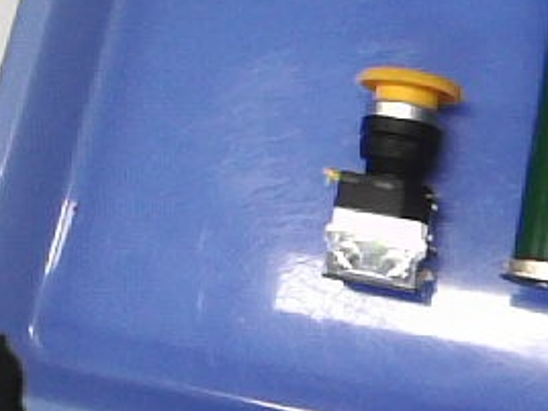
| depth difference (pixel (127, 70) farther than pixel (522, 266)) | 120 millimeters. |
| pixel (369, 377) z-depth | 358 millimeters. |
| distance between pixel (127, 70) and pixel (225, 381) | 131 millimeters. |
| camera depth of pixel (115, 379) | 384 millimeters. |
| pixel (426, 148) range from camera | 342 millimeters. |
